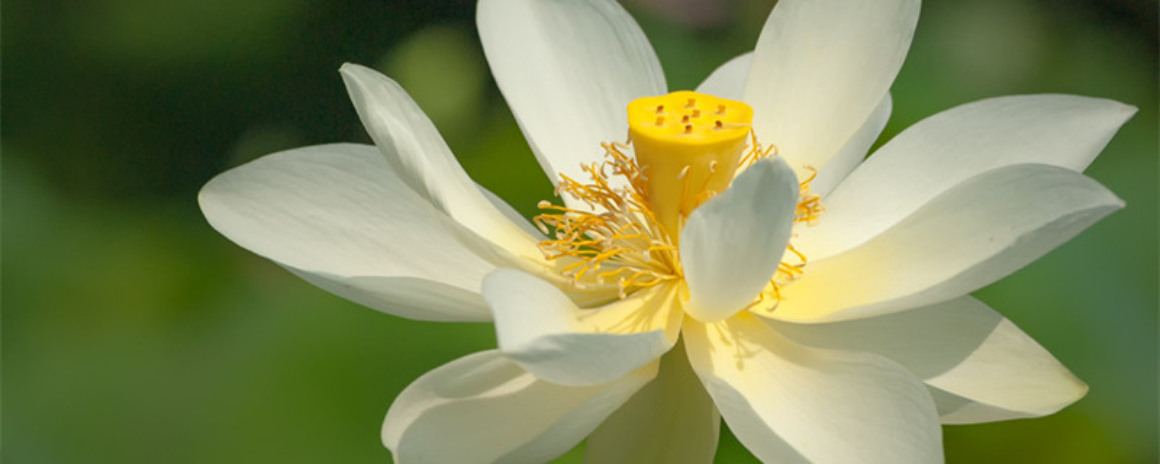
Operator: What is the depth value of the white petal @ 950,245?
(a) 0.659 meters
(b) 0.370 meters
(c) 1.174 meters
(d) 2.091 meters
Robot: b
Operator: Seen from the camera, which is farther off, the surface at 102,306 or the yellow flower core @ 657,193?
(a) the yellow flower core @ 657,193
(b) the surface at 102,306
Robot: b
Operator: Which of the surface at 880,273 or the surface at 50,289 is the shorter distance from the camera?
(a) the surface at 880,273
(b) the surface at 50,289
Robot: a
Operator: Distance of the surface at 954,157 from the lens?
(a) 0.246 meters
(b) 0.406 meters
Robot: b
